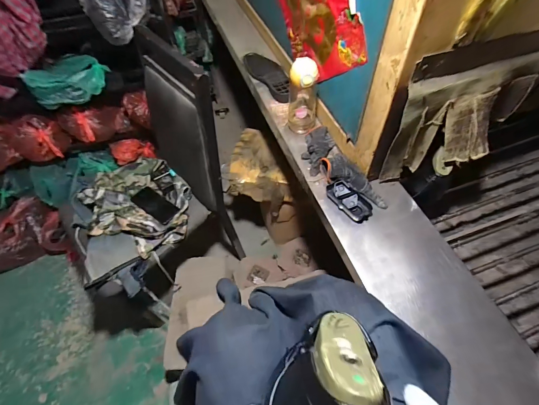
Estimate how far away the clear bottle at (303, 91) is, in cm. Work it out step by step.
Edge pixels: (304, 56), (301, 134)
True span ≈ 20.5 cm
Span in pixels = √((304 - 301)² + (134 - 56)²) = 78 px
Focal length ≈ 300 px
Depth = focal length × true span / span in pixels = 300 × 20.5 / 78 = 78.8 cm
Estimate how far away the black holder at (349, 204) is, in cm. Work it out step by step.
Edge pixels: (328, 184), (369, 217)
True span ≈ 12.2 cm
Span in pixels = √((369 - 328)² + (217 - 184)²) = 53 px
Depth = focal length × true span / span in pixels = 300 × 12.2 / 53 = 69.1 cm
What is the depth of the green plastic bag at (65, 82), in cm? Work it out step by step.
Edge pixels: (33, 96), (107, 66)
True span ≈ 30.4 cm
Span in pixels = √((107 - 33)² + (96 - 66)²) = 80 px
Depth = focal length × true span / span in pixels = 300 × 30.4 / 80 = 114.0 cm
